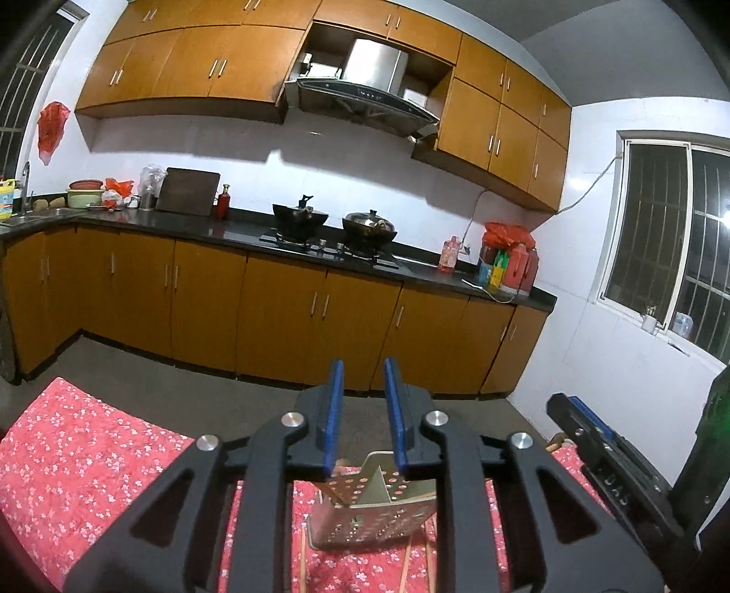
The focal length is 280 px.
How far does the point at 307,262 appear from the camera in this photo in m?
1.242

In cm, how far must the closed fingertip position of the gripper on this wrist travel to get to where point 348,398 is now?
149.7

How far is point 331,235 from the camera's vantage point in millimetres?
1725

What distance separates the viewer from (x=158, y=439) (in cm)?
29.2

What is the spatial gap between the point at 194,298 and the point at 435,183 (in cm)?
165.8

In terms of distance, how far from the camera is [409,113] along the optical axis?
4.010 ft

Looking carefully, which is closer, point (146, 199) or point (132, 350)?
point (132, 350)

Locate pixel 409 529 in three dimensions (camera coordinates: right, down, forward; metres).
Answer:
(0.053, 0.274, 0.245)

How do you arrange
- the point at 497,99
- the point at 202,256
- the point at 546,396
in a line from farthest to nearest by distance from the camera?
the point at 546,396 → the point at 497,99 → the point at 202,256

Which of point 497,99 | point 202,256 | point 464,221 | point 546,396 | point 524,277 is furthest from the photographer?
point 464,221

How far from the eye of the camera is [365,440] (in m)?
1.230

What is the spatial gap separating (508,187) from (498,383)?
1373 mm

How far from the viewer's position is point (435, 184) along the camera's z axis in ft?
5.902

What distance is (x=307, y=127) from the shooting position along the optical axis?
59.83 inches

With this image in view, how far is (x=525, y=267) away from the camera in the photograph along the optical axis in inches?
68.19

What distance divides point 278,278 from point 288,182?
0.744 meters

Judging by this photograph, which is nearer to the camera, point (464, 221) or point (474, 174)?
point (474, 174)

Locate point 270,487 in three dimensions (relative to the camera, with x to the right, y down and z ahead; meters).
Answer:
(-0.022, 0.044, 0.052)

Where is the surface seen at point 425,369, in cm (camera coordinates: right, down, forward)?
(36.2, 41.7, 158.0)

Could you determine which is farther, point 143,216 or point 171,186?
point 171,186

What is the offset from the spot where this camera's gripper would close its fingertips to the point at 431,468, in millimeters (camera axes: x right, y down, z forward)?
(19, 12, -65)

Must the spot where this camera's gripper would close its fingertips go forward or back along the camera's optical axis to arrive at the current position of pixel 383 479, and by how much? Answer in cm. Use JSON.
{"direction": "forward", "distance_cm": 11.9}

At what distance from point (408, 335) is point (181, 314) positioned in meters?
1.185

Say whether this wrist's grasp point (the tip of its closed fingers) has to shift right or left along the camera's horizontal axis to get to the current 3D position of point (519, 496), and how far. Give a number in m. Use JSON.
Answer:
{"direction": "right", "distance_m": 0.040}

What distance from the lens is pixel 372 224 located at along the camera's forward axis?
1.446 metres

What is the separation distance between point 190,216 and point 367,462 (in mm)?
1702

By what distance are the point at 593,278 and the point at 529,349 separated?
2.237 feet
